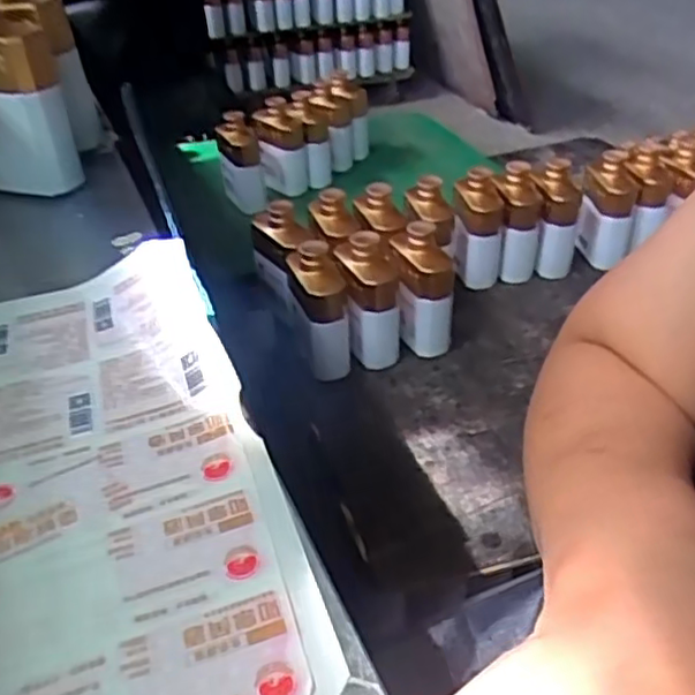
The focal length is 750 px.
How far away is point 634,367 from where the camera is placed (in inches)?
11.48

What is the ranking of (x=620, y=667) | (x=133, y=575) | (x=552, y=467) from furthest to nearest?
(x=133, y=575) → (x=552, y=467) → (x=620, y=667)

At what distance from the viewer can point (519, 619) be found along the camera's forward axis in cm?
40.4

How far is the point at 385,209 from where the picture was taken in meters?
1.080

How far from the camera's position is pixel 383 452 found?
0.921m

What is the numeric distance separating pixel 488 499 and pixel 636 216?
1.915ft

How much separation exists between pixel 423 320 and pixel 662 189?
0.447 m

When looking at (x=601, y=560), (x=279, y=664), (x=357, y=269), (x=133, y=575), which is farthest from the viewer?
(x=357, y=269)

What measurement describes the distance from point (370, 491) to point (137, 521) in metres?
0.508

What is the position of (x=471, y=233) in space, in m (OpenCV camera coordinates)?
(0.184, -0.166, 1.107)

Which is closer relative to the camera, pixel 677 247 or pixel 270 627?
pixel 677 247

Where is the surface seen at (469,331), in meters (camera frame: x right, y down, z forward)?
(0.177, -0.022, 1.073)

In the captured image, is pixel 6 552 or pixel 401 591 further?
pixel 401 591

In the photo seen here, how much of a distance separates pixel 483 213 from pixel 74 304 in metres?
0.689

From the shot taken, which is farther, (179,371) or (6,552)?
(179,371)

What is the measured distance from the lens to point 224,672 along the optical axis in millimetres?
320

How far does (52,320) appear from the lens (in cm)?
55.4

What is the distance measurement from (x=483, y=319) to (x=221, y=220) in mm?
520

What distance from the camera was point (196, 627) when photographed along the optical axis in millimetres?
339

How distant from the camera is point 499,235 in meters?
1.133

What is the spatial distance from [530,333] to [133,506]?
0.759 metres

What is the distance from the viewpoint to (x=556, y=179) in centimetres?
111.8

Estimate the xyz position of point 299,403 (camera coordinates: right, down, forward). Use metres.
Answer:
(-0.064, 0.077, 1.002)
